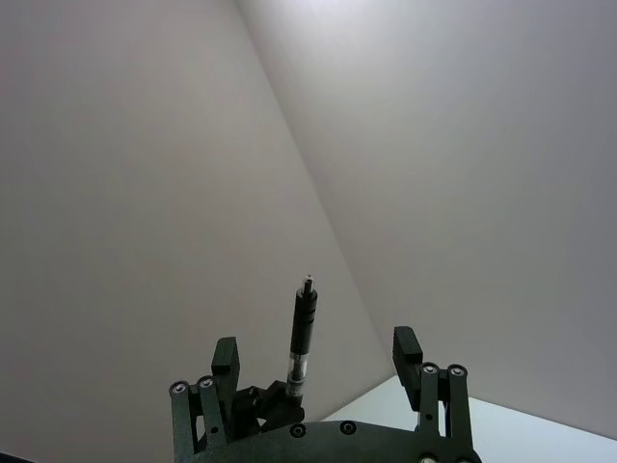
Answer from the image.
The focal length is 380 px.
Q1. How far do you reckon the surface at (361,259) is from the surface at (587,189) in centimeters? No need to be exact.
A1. A straight line from the surface at (361,259) to the surface at (587,189) would be 57 cm long.

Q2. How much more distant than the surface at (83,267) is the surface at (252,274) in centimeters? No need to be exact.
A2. Measured from the camera, the surface at (252,274) sits behind the surface at (83,267) by 14 cm.

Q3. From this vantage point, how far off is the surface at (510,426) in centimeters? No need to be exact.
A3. The distance from the camera to the surface at (510,426) comes out to 63 cm.

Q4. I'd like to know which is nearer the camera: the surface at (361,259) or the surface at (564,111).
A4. In the comparison between the surface at (361,259) and the surface at (564,111), the closer to the camera is the surface at (564,111).

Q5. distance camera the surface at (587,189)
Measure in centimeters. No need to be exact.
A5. From the lens, the surface at (587,189) is about 42 cm away.

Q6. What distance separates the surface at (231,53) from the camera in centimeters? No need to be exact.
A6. The camera is separated from the surface at (231,53) by 91 cm.

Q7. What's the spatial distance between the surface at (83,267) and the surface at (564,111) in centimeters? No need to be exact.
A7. As the crow flies, the surface at (83,267) to the surface at (564,111) is 80 cm.

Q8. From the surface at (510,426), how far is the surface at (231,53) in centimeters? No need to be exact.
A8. The 3D distance between the surface at (510,426) and the surface at (231,53) comes to 96 cm.

